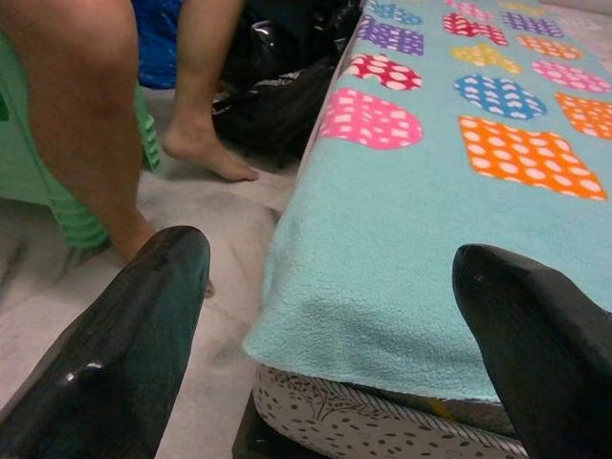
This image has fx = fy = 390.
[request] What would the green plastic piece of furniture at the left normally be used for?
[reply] It is normally used for sitting on.
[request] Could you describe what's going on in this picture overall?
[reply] Two dark gripper fingers reach in toward a bed-like mattress covered with a light blue cloth decorated with colorful dotted shapes. To the left, someone's bare legs and feet are visible beside a green plastic seat. Dark plastic bags are piled in the background on the pale floor.
[request] What's the distance from my viewpoint to the point at (324, 434)? I need it in millimetres. No need to be exact.
[reply] 329 mm.
[request] i need the depth for the point at (378, 434)
I need it in millimetres. No need to be exact.
[reply] 301 mm.
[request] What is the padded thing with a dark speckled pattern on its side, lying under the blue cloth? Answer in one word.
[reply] Mattress
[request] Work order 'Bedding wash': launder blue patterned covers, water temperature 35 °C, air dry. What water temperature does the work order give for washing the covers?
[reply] The work order gives a water temperature of 35 °C.
